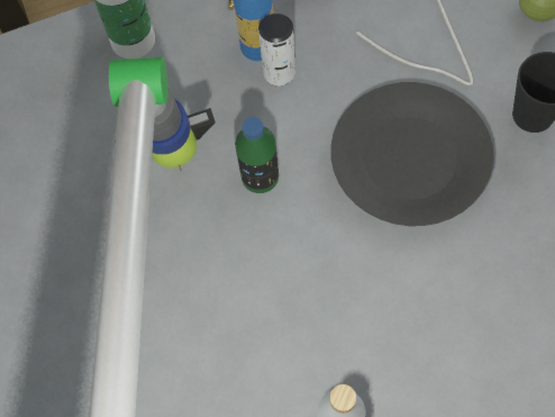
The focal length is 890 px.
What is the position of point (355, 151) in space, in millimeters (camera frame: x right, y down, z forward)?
(122, -90, 1397)

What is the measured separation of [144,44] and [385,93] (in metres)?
0.41

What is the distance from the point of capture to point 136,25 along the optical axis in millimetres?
1418

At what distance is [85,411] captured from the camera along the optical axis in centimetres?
126.4

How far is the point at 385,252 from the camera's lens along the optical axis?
4.391ft

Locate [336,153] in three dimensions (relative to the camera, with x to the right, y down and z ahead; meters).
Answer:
(0.091, -0.085, 1.383)

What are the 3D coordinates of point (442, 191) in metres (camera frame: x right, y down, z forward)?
(0.251, -0.026, 1.367)

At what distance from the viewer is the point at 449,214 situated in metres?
1.33

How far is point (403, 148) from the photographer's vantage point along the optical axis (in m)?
1.40

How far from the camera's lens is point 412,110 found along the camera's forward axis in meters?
1.42

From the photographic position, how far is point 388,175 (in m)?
1.38

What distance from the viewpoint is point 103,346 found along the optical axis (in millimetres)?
854

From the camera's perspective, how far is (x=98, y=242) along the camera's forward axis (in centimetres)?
136.5

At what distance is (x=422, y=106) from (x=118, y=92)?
0.56 meters
